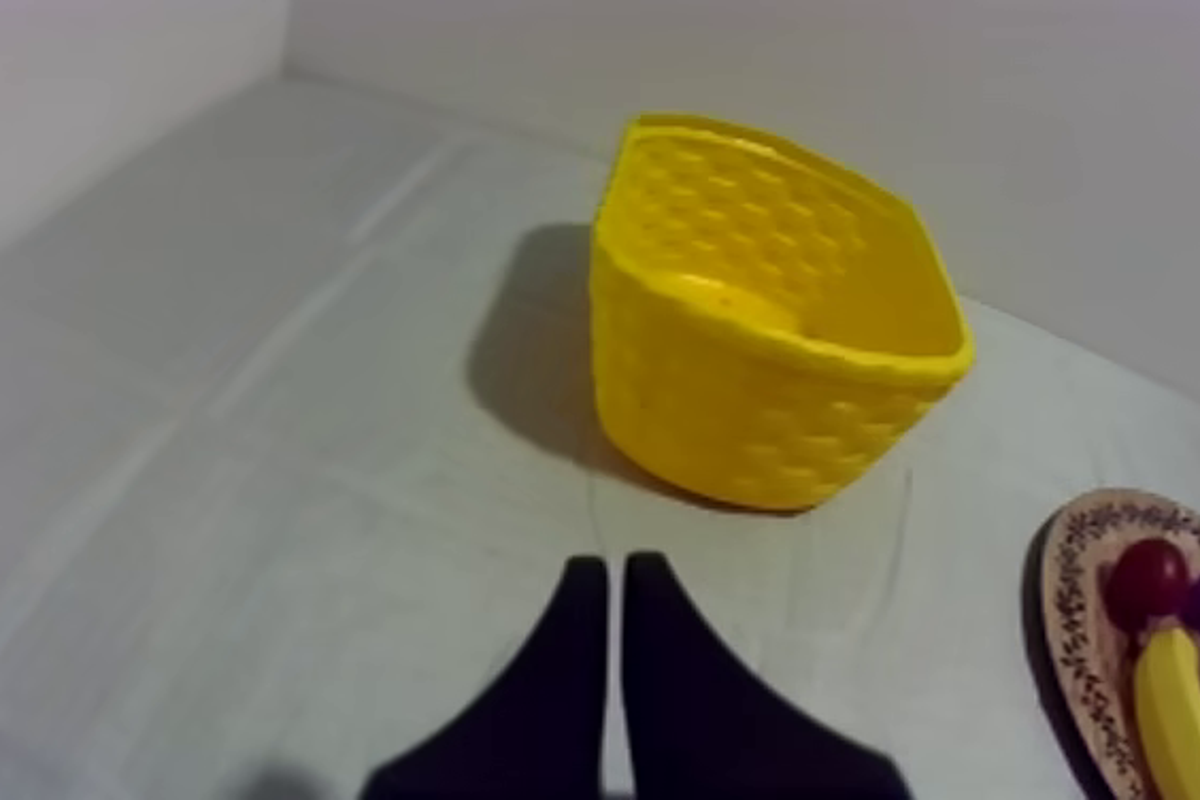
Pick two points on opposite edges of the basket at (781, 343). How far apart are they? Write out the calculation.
Actual size: about 16.9 cm
Edges: (591, 265), (947, 388)
Apparent size = sqrt((947 - 591)^2 + (388 - 265)^2) = 377 px
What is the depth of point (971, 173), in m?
0.62
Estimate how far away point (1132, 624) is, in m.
0.40
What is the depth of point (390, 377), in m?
0.42
